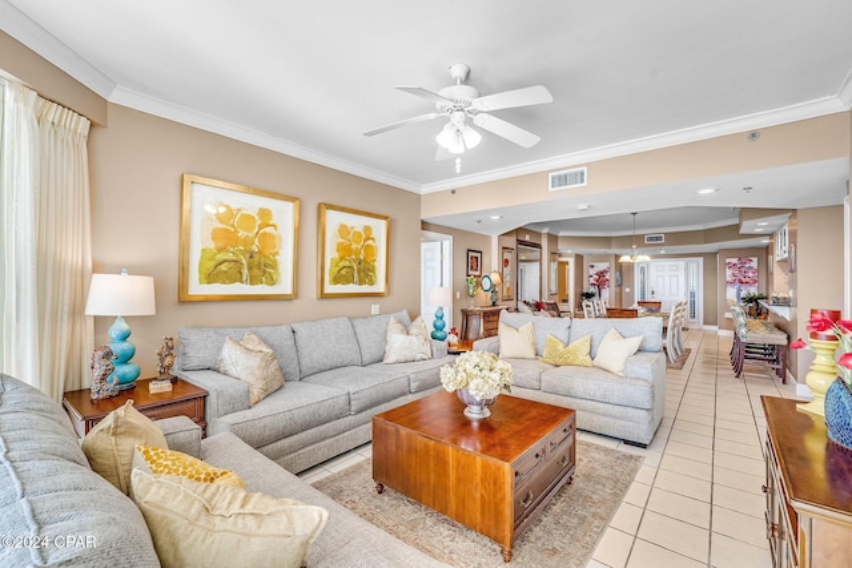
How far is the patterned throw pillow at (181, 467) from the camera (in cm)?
106.6
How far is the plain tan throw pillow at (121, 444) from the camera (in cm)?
112.6
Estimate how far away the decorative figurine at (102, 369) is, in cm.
230.3
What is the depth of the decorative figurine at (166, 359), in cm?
260.7
